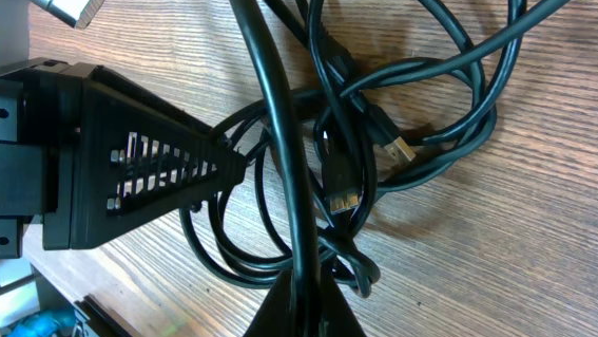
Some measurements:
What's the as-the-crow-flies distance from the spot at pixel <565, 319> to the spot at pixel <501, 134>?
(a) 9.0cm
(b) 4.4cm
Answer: a
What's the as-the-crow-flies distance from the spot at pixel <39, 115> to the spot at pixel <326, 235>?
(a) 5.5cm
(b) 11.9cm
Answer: b
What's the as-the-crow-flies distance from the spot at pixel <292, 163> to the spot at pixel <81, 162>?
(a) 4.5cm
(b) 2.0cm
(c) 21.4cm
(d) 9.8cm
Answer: d
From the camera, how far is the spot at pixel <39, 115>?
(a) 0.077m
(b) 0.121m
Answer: b
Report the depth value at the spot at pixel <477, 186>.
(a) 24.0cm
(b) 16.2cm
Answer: b
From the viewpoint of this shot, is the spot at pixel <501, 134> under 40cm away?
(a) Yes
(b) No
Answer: a
